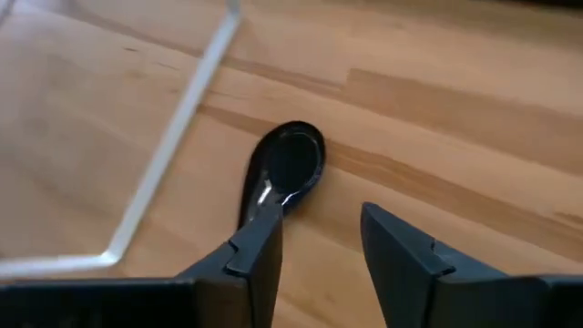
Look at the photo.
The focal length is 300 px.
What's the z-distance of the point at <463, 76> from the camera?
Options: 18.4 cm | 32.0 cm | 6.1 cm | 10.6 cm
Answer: 18.4 cm
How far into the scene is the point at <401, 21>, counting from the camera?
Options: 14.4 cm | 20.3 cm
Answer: 20.3 cm
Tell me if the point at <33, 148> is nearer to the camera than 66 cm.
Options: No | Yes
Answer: Yes
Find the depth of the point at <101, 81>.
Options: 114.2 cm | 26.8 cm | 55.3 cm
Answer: 26.8 cm
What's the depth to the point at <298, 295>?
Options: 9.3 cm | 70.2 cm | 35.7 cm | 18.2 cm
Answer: 18.2 cm
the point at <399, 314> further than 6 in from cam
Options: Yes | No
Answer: No
